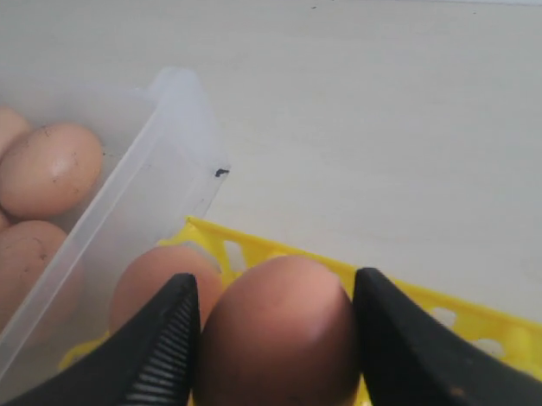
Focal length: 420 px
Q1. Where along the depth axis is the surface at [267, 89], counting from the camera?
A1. Around 28.7 cm.

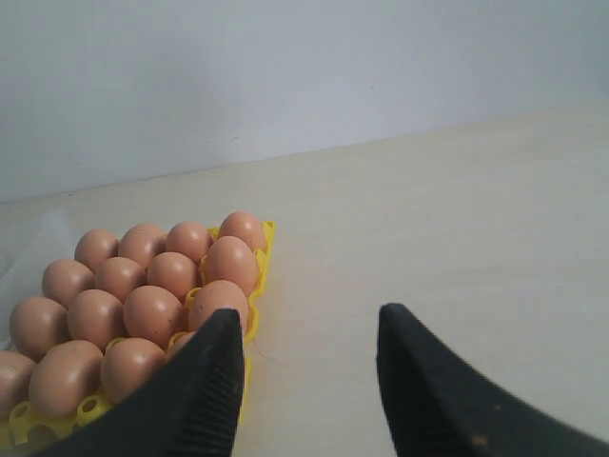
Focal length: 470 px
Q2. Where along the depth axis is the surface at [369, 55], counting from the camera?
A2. Around 63.2 cm.

